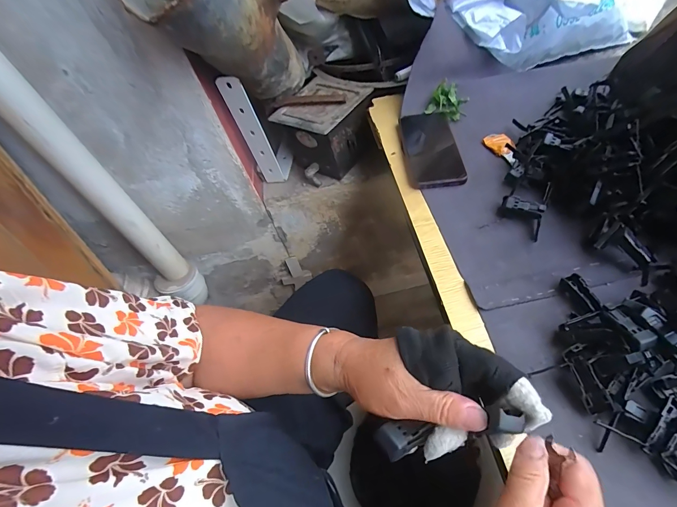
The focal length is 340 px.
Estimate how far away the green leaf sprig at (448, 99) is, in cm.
57.4
